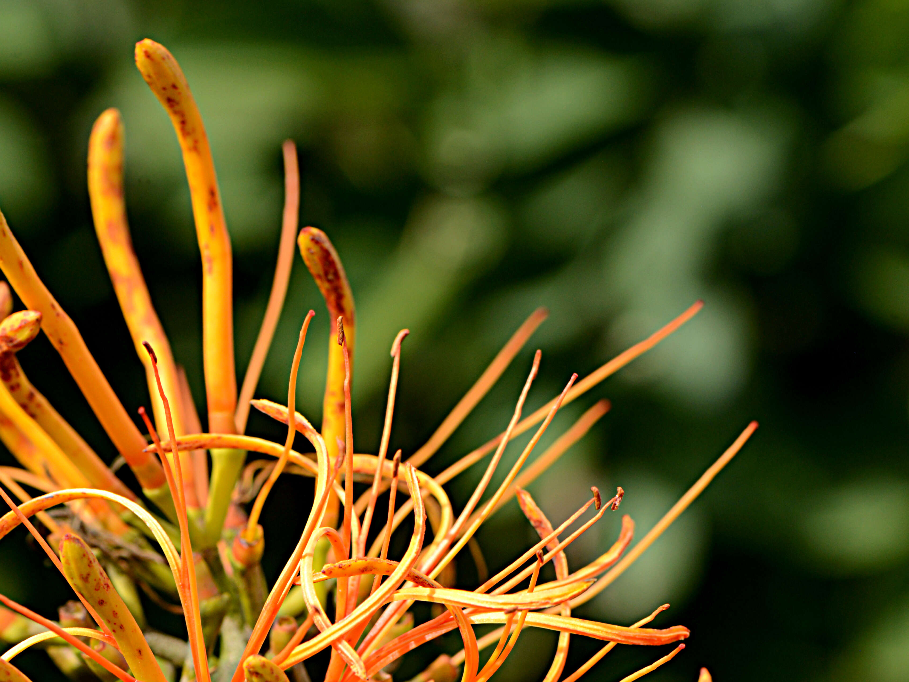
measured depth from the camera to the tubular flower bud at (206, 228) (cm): 21.0
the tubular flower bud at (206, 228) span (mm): 38
